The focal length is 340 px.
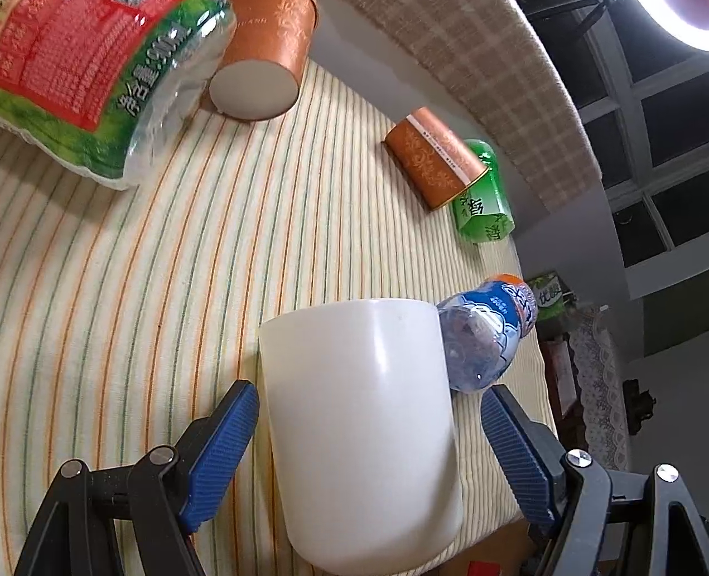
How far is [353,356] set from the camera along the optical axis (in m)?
0.10

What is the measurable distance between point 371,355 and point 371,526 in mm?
54

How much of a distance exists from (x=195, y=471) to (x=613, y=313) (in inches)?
54.87

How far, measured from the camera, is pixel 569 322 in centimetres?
88.7

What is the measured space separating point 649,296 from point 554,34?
99.1 centimetres

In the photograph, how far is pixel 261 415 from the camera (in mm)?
139

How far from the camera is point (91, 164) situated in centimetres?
8.2

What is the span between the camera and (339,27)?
0.28 metres

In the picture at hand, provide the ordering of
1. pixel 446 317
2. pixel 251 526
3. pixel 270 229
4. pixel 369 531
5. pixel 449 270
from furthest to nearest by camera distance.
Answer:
pixel 449 270, pixel 446 317, pixel 270 229, pixel 251 526, pixel 369 531

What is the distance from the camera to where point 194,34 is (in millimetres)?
72

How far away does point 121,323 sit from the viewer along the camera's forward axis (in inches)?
4.25

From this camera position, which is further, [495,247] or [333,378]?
[495,247]

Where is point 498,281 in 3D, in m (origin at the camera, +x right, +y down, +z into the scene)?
(0.120, -0.006, 0.271)

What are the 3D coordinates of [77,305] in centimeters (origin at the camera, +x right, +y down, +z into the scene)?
(-10.3, 0.6, 9.6)

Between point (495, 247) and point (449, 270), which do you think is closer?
point (449, 270)

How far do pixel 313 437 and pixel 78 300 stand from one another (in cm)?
9.9

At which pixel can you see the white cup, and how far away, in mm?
(360, 435), 94 mm

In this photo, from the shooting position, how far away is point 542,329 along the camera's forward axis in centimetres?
81.1

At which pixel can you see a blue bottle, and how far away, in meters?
(483, 335), 0.193 meters
